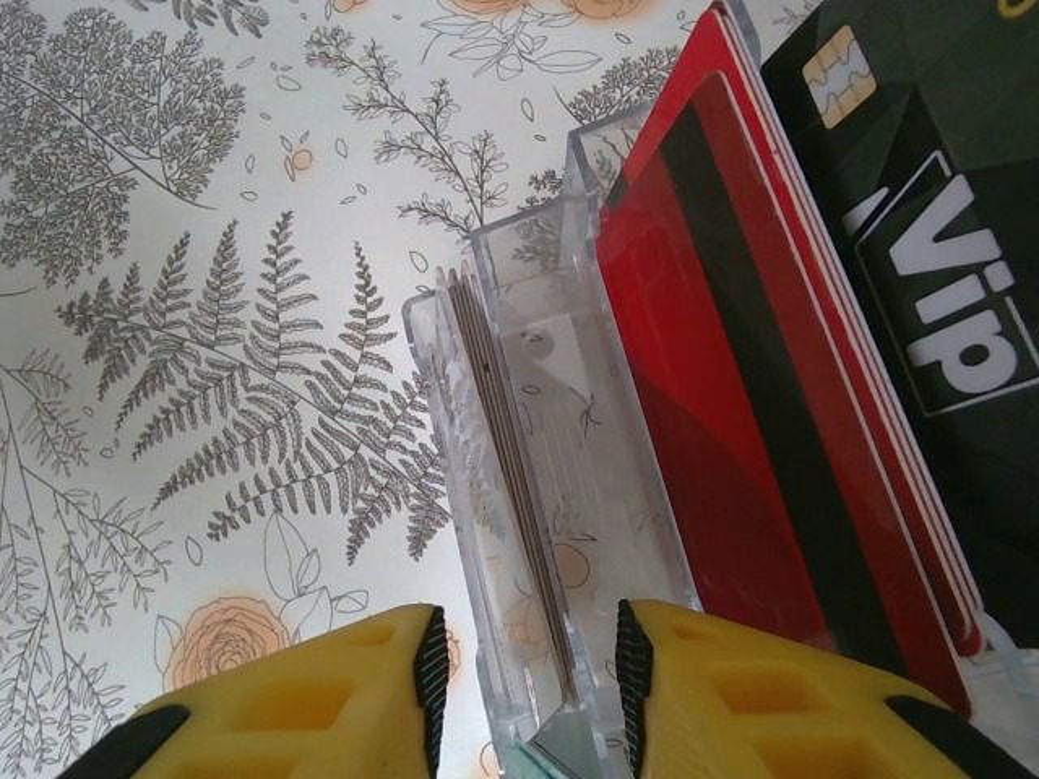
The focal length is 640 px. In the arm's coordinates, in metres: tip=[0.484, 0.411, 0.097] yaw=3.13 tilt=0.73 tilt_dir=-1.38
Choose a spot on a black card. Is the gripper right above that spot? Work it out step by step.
Black card: at (935, 276)
Spot straight below the gripper: (552, 619)
Gap right in the image ≈ 0.055 m
Gap up in the image ≈ 0.043 m
Image right, in the arm's axes = (cos(yaw), sin(yaw)) = (cos(3.13), sin(3.13)) = (-1.000, 0.012)
Image up, in the arm's axes = (-sin(yaw), cos(yaw)) = (-0.012, -1.000)
Move = gap right · image right + gap up · image up = 0.055 · (-1.000, 0.012) + 0.043 · (-0.012, -1.000) = (-0.056, -0.042) m
New position = tip + move = (0.484, 0.411) + (-0.056, -0.042) = (0.428, 0.369) m
Length of the move = √((-0.056)² + (-0.042)²) = 0.070 m
Lined up (within 0.02 m)? 0.070 ≥ 0.02, so no
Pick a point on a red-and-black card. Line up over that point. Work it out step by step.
Red-and-black card: at (732, 390)
Spot straight below the gripper: (552, 619)
Gap right in the image ≈ 0.032 m
Gap up in the image ≈ 0.033 m
Image right, in the arm's axes = (cos(yaw), sin(yaw)) = (cos(3.13), sin(3.13)) = (-1.000, 0.012)
Image up, in the arm's axes = (-sin(yaw), cos(yaw)) = (-0.012, -1.000)
Move = gap right · image right + gap up · image up = 0.032 · (-1.000, 0.012) + 0.033 · (-0.012, -1.000) = (-0.032, -0.033) m
New position = tip + move = (0.484, 0.411) + (-0.032, -0.033) = (0.452, 0.378) m
Length of the move = √((-0.032)² + (-0.033)²) = 0.046 m
Lined up to begin with (within 0.02 m)? 0.046 ≥ 0.02, so no
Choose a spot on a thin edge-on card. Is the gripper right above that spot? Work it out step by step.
Thin edge-on card: at (512, 473)
Spot straight below the gripper: (552, 619)
Gap right in the image ≈ -0.006 m
Gap up in the image ≈ 0.026 m
Image right, in the arm's axes = (cos(yaw), sin(yaw)) = (cos(3.13), sin(3.13)) = (-1.000, 0.012)
Image up, in the arm's axes = (-sin(yaw), cos(yaw)) = (-0.012, -1.000)
Move = gap right · image right + gap up · image up = -0.006 · (-1.000, 0.012) + 0.026 · (-0.012, -1.000) = (0.006, -0.026) m
New position = tip + move = (0.484, 0.411) + (0.006, -0.026) = (0.490, 0.385) m
Length of the move = √(0.006² + (-0.026)²) = 0.027 m
Lined up (within 0.02 m)? 0.027 ≥ 0.02, so no
